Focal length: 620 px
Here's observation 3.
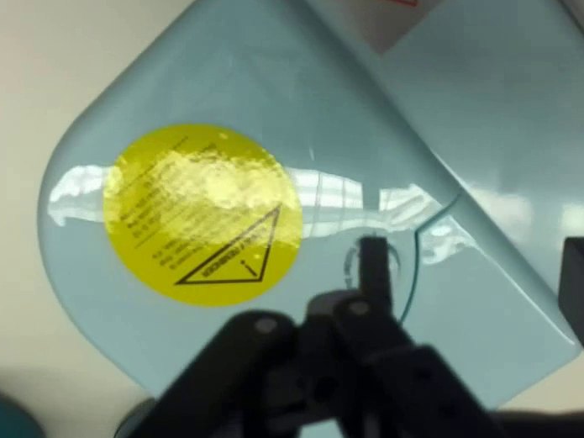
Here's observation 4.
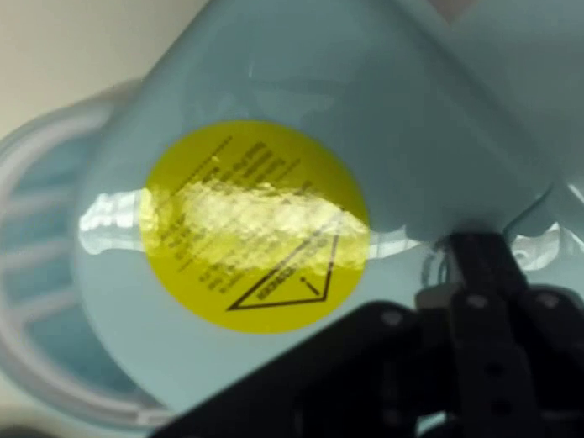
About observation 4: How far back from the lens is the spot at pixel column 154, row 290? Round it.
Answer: 7 inches
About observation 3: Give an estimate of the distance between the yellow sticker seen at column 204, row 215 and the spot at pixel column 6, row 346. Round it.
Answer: 14 inches
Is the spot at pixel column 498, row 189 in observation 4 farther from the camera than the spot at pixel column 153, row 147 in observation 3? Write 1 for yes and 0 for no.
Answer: 0
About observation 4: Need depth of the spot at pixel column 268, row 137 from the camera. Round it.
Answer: 6 inches
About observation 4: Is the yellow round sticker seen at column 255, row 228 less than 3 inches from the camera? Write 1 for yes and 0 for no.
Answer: 0
